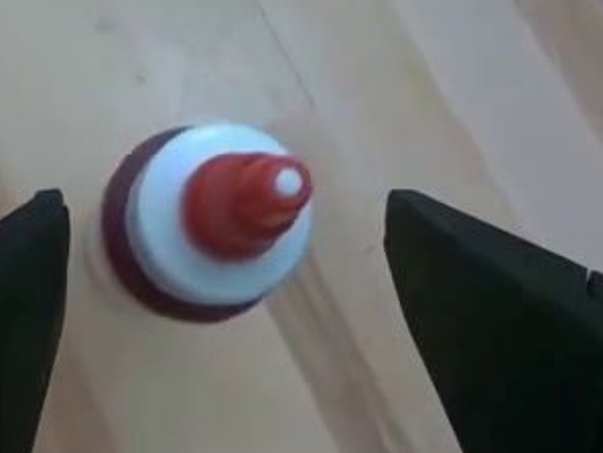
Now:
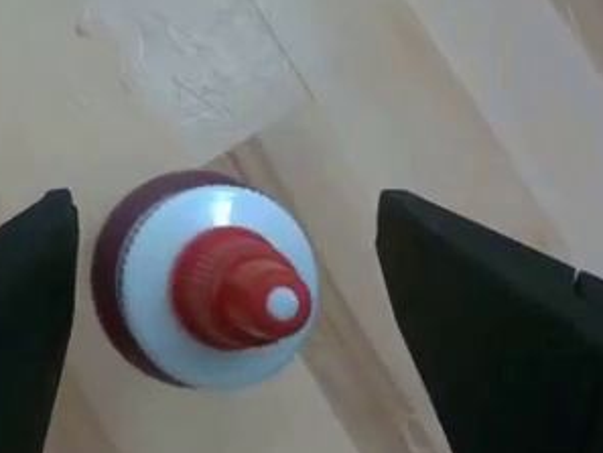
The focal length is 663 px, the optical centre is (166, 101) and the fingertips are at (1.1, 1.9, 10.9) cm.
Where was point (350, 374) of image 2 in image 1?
[329, 362]
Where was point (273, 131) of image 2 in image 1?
[275, 130]
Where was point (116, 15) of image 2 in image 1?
[134, 16]
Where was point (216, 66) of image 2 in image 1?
[226, 68]
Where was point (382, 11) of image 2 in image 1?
[383, 33]
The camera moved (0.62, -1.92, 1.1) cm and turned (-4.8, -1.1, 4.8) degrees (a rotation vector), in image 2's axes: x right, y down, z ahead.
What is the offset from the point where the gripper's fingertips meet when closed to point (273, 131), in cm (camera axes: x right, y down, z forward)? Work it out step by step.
In image 1: (275, 130)
Lens distortion: small
With the camera's turn undone = (275, 130) rotated by (4.8, 1.1, -4.8) degrees = (288, 65)
Shift in y = 65 − 131 = -66 px
Pixels from centre = 65 − 101 = -36 px
Depth = (focal length × move down − pixels from centre × move ahead) / shift = (663 × (-1.92) − (-36) × 1.1) / (-66) = (-1272.96 − (-39.6)) / (-66) = -1233.36 / (-66) = 18.7 cm
Right of the camera = (x − centre x) × depth / focal length = (273 − 166) × 18.7 / 663 = 3.0 cm
Down from the camera = (y − centre y) × depth / focal length = (131 − 101) × 18.7 / 663 = 0.8 cm
From the fingertips = (right, down, depth) − fingertips = (3.0, 0.8, 18.7) − (1.1, 1.9, 10.9) = (1.9, -1.1, 7.8) cm
Is that point where the fingertips would close? no
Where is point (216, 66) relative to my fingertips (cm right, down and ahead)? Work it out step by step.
In image 1: (226, 68)
Lens distortion: small
With the camera's turn undone = (226, 68) rotated by (4.8, 1.1, -4.8) degrees = (234, 6)
Shift in y = 6 − 66 = -60 px
Pixels from centre = 6 − 101 = -95 px
Depth = (focal length × move down − pixels from centre × move ahead) / shift = (663 × (-1.92) − (-95) × 1.1) / (-60) = (-1272.96 − (-104.5)) / (-60) = -1168.46 / (-60) = 19.5 cm
Right of the camera = (x − centre x) × depth / focal length = (216 − 166) × 19.5 / 663 = 1.5 cm
Down from the camera = (y − centre y) × depth / focal length = (66 − 101) × 19.5 / 663 = -1.0 cm
From the fingertips = (right, down, depth) − fingertips = (1.5, -1.0, 19.5) − (1.1, 1.9, 10.9) = (0.4, -2.9, 8.6) cm
Is that point where the fingertips would close? no
